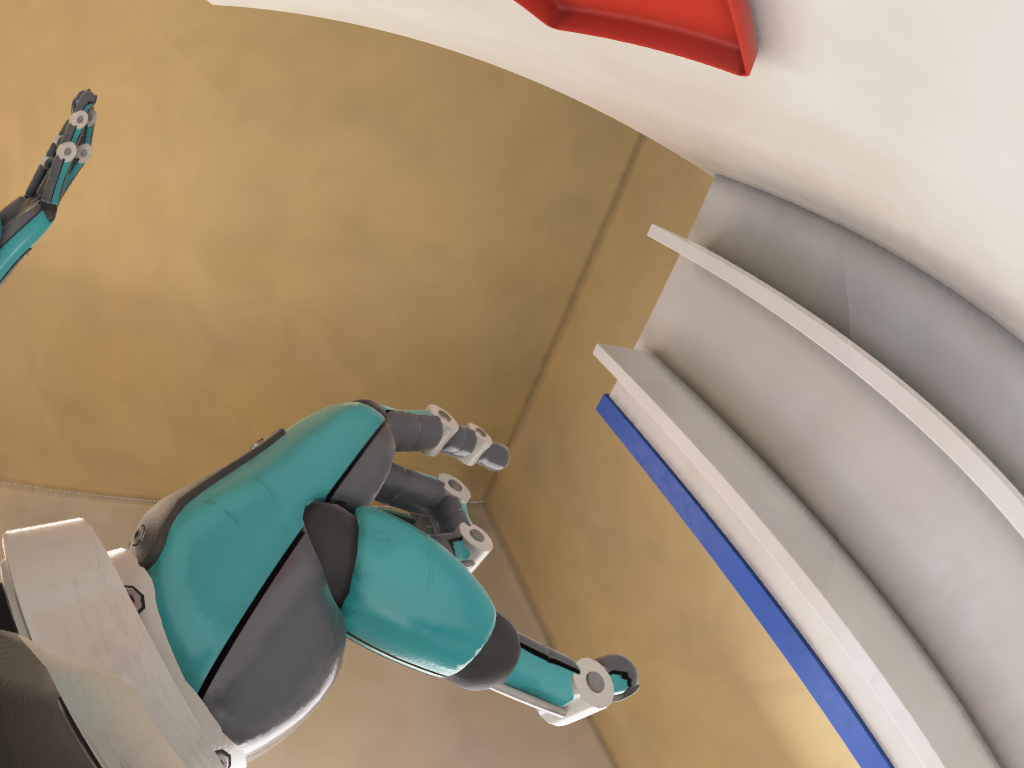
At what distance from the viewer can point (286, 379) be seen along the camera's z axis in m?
2.166

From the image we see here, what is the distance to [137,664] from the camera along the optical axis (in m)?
0.022

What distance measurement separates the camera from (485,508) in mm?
3413

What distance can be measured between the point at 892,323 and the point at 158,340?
8.874 ft

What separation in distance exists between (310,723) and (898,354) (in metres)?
2.660

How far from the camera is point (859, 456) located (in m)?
0.509

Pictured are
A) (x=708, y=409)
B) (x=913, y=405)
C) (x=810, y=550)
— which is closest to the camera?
(x=913, y=405)

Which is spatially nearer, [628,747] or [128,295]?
[128,295]

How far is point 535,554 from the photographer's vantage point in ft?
9.104

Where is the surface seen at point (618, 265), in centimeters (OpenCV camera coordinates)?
(58.3, -64.9, 226.0)

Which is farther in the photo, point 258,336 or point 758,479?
point 258,336

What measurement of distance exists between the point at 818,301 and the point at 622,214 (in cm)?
184.3

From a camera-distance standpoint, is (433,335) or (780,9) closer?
(780,9)

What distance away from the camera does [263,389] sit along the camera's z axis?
2.138 m

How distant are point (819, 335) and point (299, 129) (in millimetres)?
1961

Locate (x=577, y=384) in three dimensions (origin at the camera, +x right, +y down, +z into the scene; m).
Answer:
(0.385, 0.003, 2.524)

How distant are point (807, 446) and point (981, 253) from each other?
44.5cm

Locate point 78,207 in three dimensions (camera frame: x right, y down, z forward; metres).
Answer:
(-2.002, -0.815, 1.149)

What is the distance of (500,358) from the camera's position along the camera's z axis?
266.3 cm

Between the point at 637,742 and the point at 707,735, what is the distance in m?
0.528

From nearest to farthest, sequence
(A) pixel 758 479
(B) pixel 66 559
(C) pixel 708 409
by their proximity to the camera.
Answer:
1. (B) pixel 66 559
2. (A) pixel 758 479
3. (C) pixel 708 409

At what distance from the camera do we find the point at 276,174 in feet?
5.110

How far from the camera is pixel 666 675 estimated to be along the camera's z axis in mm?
1692
